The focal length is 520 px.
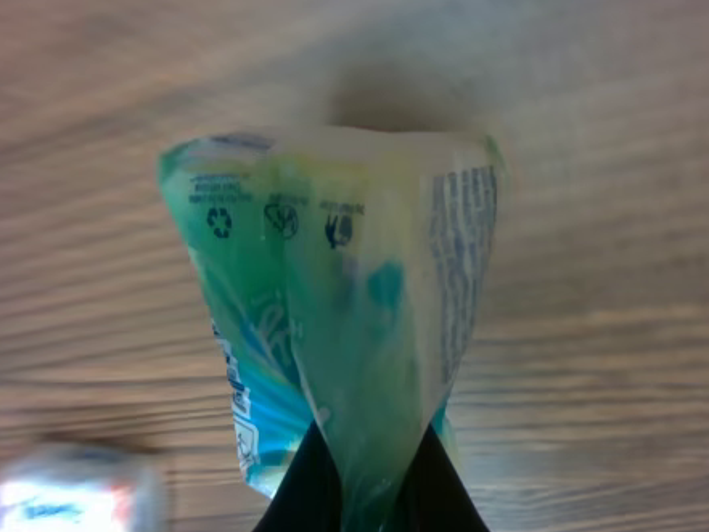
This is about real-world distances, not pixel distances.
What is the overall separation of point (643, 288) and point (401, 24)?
0.12 meters

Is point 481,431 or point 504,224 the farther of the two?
point 481,431

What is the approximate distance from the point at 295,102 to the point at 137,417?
0.454 feet

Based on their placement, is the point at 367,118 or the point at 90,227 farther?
the point at 90,227

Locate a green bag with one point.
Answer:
(338, 325)

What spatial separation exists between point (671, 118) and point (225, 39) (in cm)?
14.7

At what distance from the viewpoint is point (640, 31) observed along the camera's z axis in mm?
155

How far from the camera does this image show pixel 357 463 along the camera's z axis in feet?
0.23

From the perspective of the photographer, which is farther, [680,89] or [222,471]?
[222,471]

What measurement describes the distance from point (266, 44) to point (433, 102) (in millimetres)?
57

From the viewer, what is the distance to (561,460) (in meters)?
0.20

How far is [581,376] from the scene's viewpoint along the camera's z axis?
0.618 feet

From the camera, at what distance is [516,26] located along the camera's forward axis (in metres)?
0.16

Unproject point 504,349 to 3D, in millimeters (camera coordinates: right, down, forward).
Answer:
(55, 31, 189)

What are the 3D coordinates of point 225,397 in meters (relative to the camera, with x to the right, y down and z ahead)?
(-0.049, 0.051, 0.207)

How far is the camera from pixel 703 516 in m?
0.20

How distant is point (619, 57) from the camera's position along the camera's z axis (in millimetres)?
158

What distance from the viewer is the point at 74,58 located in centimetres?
17.7
